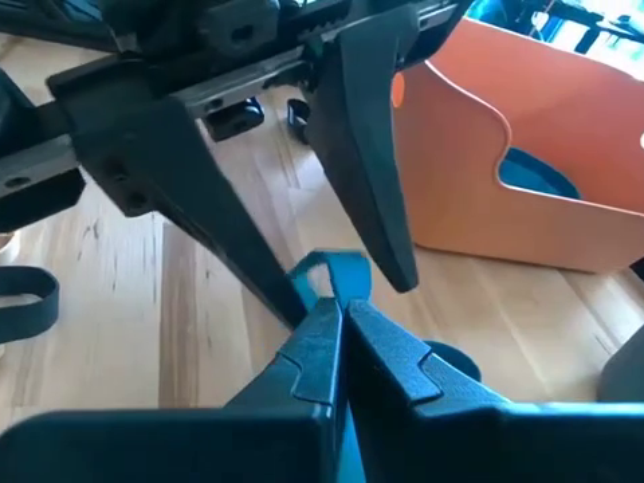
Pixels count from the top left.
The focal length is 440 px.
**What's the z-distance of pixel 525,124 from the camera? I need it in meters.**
0.447 m.

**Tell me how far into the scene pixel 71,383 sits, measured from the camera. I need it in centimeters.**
18.1 cm.

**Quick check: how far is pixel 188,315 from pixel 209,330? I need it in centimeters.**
1.4 cm.

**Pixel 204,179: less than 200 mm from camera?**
Yep.

